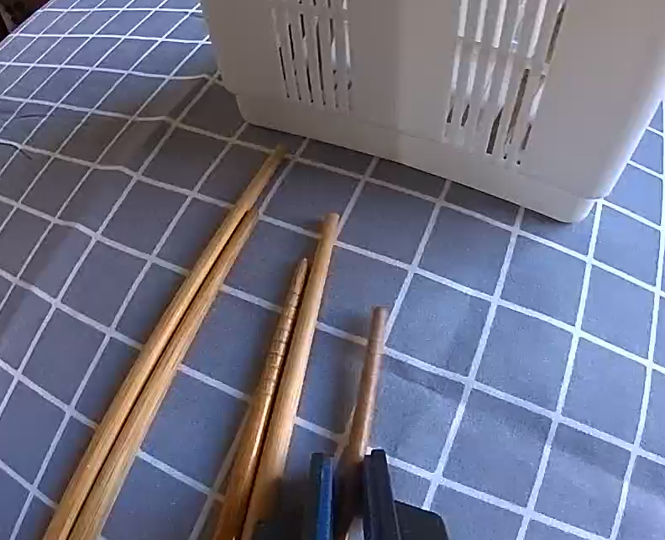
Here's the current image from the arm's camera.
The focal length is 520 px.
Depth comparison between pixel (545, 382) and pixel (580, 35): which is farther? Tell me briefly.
Farther: pixel (545, 382)
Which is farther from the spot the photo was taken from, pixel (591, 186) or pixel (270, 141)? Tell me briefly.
That's pixel (270, 141).
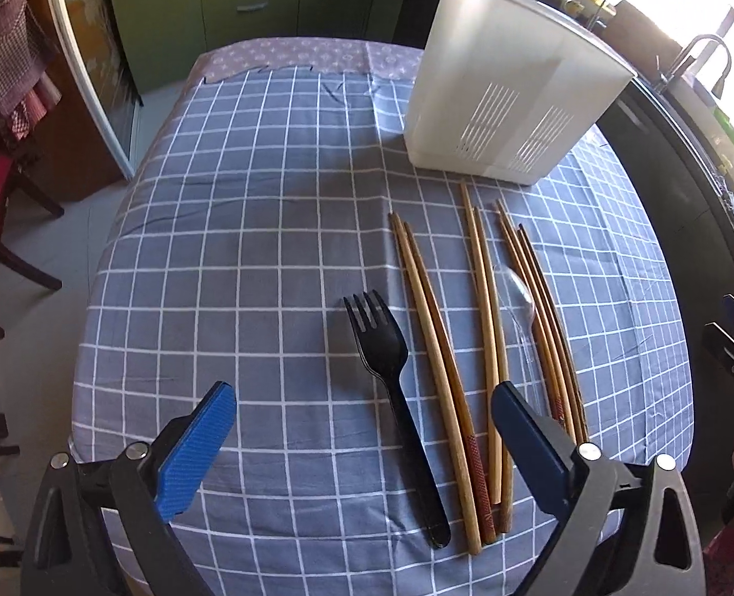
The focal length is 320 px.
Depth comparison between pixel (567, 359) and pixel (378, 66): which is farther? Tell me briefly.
Farther: pixel (378, 66)
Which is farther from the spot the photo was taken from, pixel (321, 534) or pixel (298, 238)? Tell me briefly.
That's pixel (298, 238).
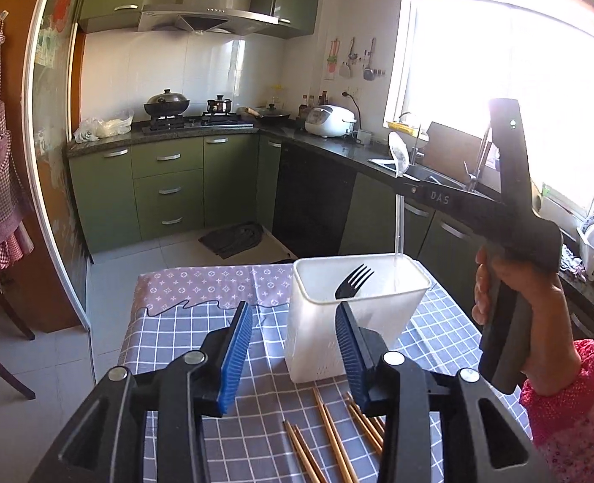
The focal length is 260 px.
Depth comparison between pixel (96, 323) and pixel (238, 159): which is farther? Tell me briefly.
Farther: pixel (238, 159)
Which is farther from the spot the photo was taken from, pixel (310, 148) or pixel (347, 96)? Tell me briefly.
That's pixel (347, 96).
